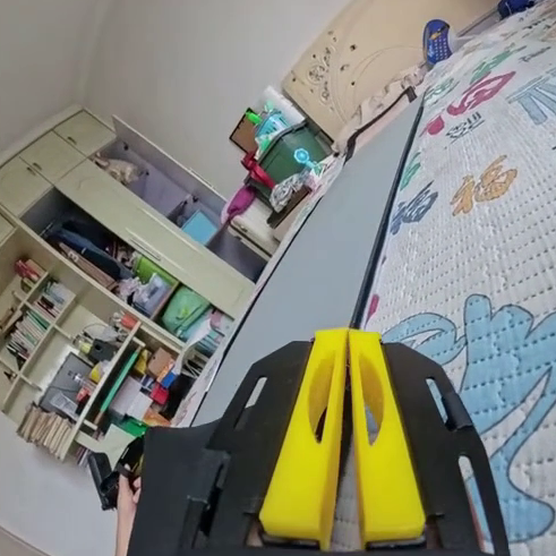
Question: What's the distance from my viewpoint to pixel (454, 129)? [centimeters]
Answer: 50.6 cm

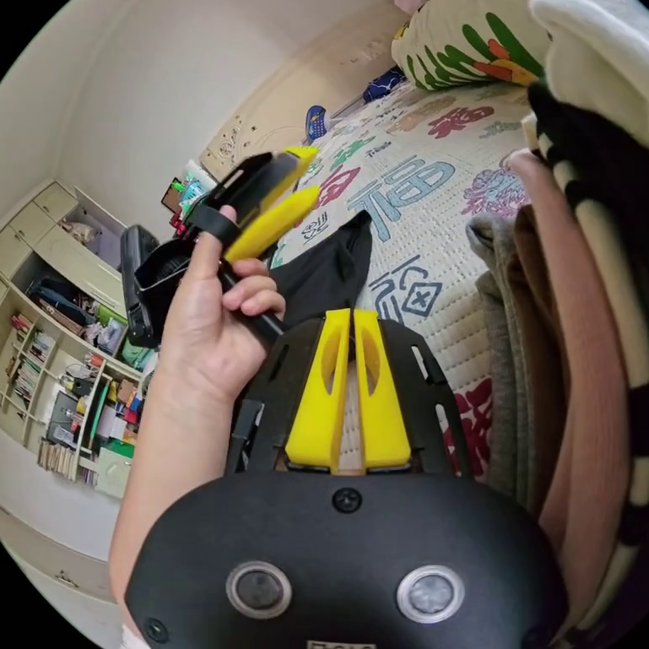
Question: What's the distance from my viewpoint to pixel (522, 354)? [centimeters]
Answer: 9.8 cm

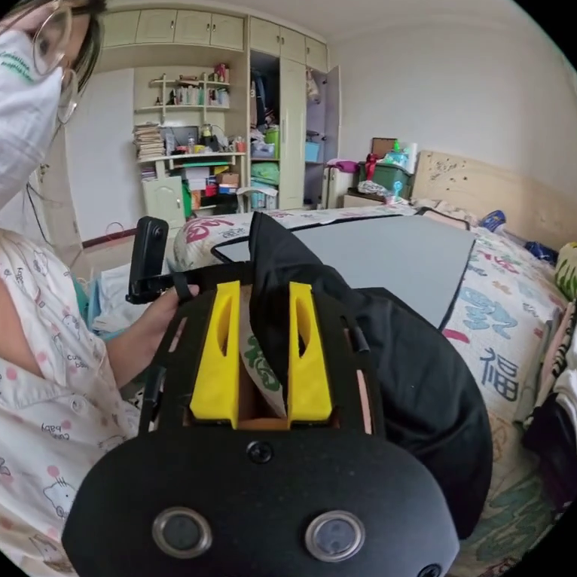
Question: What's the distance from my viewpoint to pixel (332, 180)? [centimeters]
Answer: 296.9 cm

